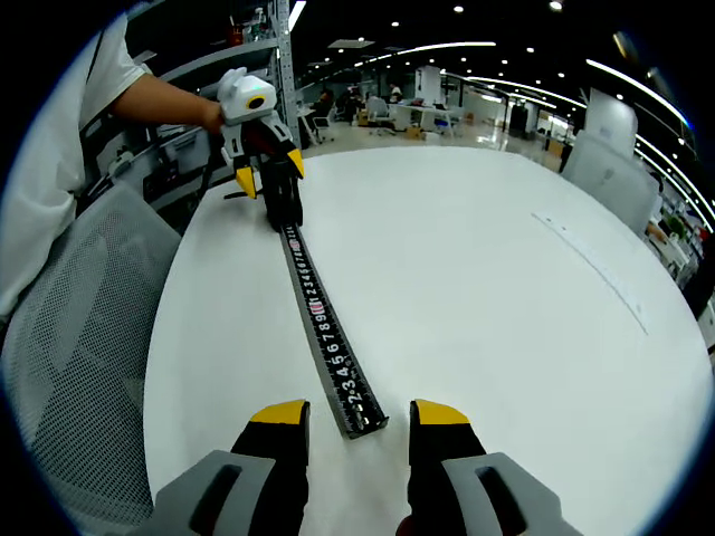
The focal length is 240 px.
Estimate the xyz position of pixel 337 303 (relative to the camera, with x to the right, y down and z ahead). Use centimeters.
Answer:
(-1.9, 1.7, 20.2)

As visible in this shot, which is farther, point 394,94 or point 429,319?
point 394,94

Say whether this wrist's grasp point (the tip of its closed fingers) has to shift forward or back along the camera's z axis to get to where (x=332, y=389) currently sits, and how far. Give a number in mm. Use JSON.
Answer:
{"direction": "forward", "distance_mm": 21}

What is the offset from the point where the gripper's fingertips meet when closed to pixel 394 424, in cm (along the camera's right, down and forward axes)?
(1.8, 2.7, 0.3)

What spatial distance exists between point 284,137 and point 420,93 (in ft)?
18.268

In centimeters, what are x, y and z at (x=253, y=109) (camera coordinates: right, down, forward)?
(-15.3, -24.7, 24.5)

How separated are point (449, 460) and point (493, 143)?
4.831 meters

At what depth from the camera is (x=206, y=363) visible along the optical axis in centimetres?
15.8

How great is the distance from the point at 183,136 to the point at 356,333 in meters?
1.466

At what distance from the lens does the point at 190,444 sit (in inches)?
4.29

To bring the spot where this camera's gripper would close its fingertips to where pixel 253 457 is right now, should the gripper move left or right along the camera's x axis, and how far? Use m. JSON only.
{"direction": "left", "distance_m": 0.040}

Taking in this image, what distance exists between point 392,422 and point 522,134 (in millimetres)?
6438

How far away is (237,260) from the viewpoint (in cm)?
26.1

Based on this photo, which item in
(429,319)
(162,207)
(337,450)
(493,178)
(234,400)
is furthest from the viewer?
(162,207)

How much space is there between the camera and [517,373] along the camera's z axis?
0.464 feet

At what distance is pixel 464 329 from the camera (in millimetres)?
172

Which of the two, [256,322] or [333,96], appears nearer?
[256,322]

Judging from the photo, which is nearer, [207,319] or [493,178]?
[207,319]

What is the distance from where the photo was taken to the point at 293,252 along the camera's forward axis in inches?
9.91

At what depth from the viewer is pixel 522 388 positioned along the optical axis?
0.133 metres

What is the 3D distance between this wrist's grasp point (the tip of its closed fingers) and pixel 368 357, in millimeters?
39

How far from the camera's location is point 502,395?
13.2 cm

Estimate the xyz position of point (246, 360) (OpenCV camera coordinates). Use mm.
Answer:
(-88, 60, 162)

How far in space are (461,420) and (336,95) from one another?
6.217 meters

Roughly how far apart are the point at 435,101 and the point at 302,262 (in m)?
5.619

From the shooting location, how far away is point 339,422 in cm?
13.1

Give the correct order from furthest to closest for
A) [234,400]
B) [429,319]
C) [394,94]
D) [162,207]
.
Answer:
[394,94], [162,207], [429,319], [234,400]
